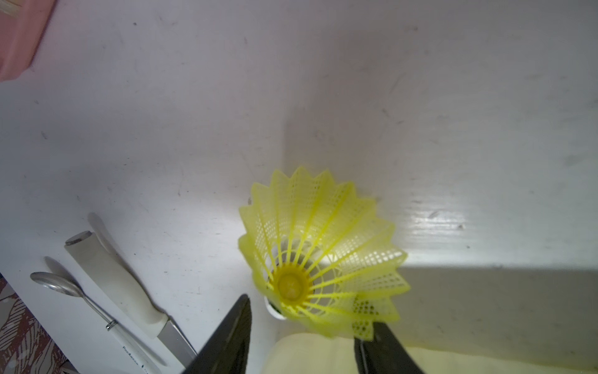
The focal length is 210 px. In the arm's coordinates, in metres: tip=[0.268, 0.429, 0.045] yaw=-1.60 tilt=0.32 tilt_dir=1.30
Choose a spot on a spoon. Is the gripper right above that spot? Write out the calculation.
Spoon: pixel (48, 279)
Spot straight below the gripper: (314, 259)
Gap right in the picture ~ -0.284 m
Gap up in the picture ~ -0.088 m
Picture right, in the arm's axes = (cos(yaw), sin(yaw)) = (cos(-1.60), sin(-1.60)) = (-0.029, -1.000)
Picture up, in the arm's axes = (-sin(yaw), cos(yaw)) = (1.000, -0.029)
Move = gap right * picture right + gap up * picture up = -0.284 * (-0.029, -1.000) + (-0.088) * (1.000, -0.029) = (-0.080, 0.287) m
Target = tip + move = (0.268, 0.429) + (-0.080, 0.287) = (0.188, 0.716) m
Length of the move = sqrt((-0.080)**2 + 0.287**2) = 0.298 m
Lined up (within 0.02 m)? 0.298 >= 0.02, so no
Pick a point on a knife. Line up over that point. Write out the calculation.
Knife: pixel (121, 287)
Spot straight below the gripper: (314, 259)
Gap right in the picture ~ -0.166 m
Gap up in the picture ~ -0.063 m
Picture right, in the arm's axes = (cos(yaw), sin(yaw)) = (cos(-1.60), sin(-1.60)) = (-0.029, -1.000)
Picture up, in the arm's axes = (-sin(yaw), cos(yaw)) = (1.000, -0.029)
Move = gap right * picture right + gap up * picture up = -0.166 * (-0.029, -1.000) + (-0.063) * (1.000, -0.029) = (-0.058, 0.168) m
Target = tip + move = (0.268, 0.429) + (-0.058, 0.168) = (0.210, 0.597) m
Length of the move = sqrt((-0.058)**2 + 0.168**2) = 0.178 m
Lined up before the move (within 0.02 m)? 0.178 >= 0.02, so no
